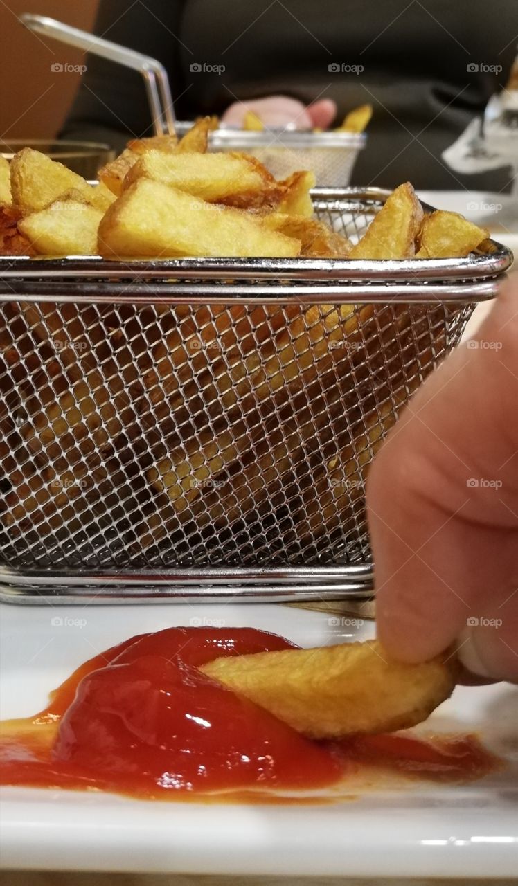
Of the basket wire handle and the wire fry basket located at 293,151, nearest the camera position is the basket wire handle.
The distance from the camera to the golden french fry located at 338,687 comes out to 29 cm.
The spot at 343,464 lies at roughly 33 cm from the camera.
